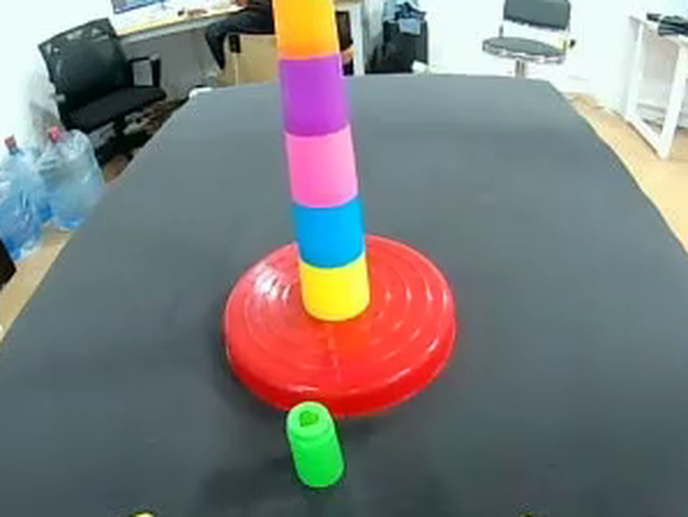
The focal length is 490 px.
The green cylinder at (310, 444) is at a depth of 23.9cm.
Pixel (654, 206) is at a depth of 49.3cm.
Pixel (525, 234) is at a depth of 45.1cm.
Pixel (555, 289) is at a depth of 38.7cm.
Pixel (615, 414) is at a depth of 28.2cm.
